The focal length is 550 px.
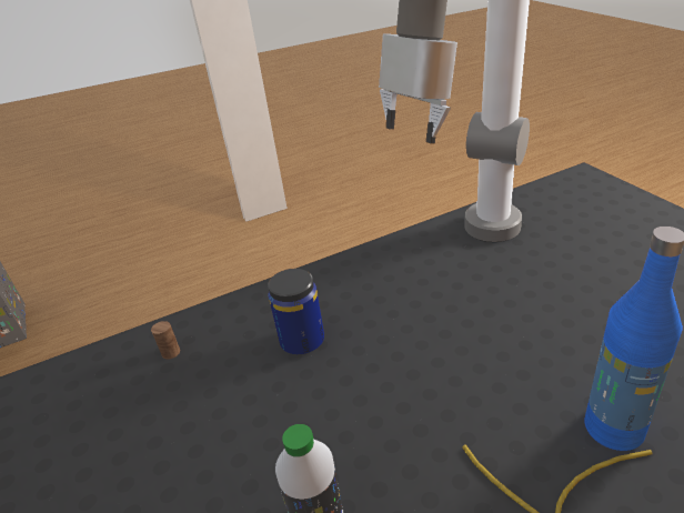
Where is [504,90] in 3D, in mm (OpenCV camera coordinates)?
(276, -282, 914)

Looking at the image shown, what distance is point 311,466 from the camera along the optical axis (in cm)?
56.0

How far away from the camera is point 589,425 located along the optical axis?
0.69 m

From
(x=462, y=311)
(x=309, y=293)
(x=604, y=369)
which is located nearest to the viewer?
(x=604, y=369)

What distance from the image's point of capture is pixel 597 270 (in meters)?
0.96

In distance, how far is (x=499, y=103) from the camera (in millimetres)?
928

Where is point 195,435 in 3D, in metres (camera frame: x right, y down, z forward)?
(-0.198, 0.244, 0.767)

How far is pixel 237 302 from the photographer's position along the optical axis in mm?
997

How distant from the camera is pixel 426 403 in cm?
76.2

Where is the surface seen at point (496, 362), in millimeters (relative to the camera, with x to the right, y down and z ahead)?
(232, 160, 808)

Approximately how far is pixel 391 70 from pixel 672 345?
43.2cm

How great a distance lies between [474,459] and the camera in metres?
0.67

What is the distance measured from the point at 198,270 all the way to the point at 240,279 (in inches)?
8.13

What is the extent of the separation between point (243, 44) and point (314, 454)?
199.3 centimetres

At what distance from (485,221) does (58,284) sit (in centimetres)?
194.0

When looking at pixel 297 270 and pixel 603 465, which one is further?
pixel 297 270

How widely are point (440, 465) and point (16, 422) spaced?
0.60 meters

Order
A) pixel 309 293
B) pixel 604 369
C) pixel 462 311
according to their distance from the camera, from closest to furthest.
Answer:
pixel 604 369
pixel 309 293
pixel 462 311

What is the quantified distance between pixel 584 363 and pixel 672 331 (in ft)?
0.80

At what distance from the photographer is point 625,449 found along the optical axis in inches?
26.00

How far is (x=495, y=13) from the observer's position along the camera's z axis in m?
0.86

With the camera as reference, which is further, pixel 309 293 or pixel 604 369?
pixel 309 293
